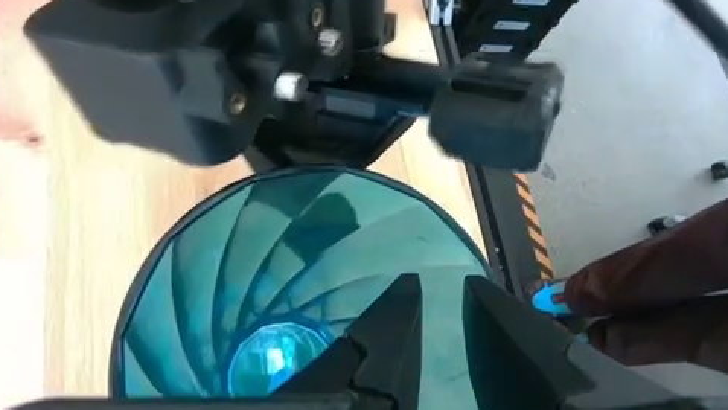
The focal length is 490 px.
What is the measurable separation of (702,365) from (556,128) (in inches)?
29.26

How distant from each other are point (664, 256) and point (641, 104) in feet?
2.593

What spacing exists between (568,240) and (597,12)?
0.904 m

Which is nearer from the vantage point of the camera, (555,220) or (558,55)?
(555,220)

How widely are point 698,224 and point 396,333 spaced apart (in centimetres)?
107.0

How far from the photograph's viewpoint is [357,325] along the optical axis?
79 mm

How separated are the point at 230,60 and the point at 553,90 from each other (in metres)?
0.085

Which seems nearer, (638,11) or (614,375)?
(614,375)

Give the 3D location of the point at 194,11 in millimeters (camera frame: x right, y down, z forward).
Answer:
(-34, -39, 102)

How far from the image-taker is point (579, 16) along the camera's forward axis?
164.1 cm

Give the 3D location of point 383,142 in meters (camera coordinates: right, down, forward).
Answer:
(0.007, -0.022, 0.173)

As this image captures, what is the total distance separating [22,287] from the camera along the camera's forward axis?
11.15 inches

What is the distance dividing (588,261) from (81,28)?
4.456ft

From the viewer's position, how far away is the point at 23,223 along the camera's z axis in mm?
295

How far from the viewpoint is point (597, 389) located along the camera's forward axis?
0.186 ft

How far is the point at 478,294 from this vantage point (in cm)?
9.2

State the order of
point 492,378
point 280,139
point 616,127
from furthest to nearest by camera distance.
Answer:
point 616,127
point 280,139
point 492,378

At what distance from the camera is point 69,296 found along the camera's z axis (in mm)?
286

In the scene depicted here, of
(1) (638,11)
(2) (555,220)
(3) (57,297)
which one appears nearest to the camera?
(3) (57,297)

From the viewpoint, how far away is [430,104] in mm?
151

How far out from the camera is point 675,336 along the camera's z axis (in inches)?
38.04

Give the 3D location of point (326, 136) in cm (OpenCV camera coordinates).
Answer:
(-1.3, -2.5, 17.9)

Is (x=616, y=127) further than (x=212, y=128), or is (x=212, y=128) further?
(x=616, y=127)
